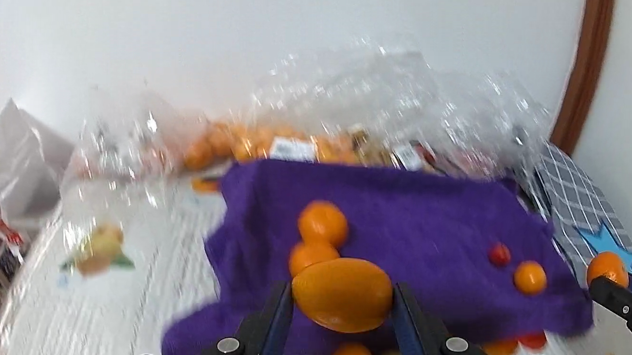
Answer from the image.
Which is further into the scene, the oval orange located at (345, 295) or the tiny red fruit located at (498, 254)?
tiny red fruit

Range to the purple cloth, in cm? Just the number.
31.5

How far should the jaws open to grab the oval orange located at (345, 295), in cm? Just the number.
3.9

